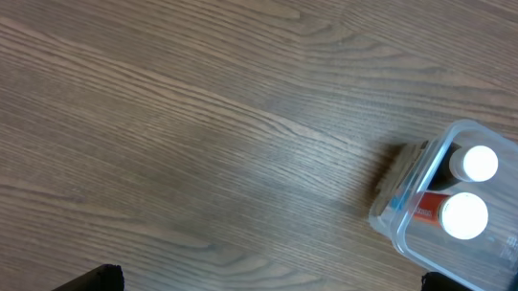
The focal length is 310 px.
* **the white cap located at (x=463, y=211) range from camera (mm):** 224
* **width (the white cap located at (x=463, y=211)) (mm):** 35
